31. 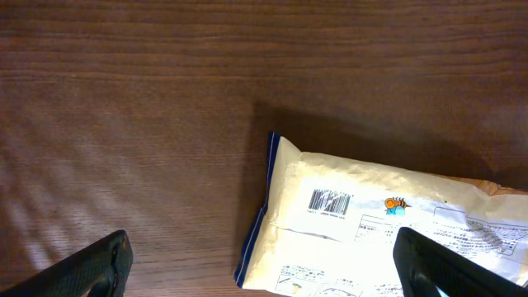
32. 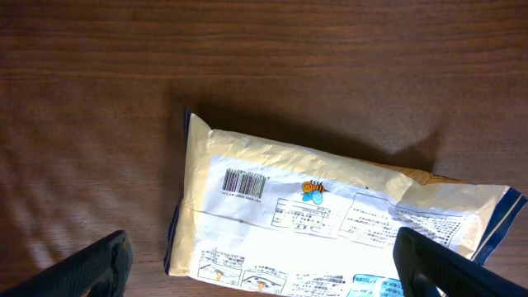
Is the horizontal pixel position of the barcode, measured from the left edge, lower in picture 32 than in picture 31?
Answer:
yes
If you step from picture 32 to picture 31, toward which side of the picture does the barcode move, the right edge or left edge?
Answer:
right edge
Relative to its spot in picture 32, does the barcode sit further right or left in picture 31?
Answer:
right
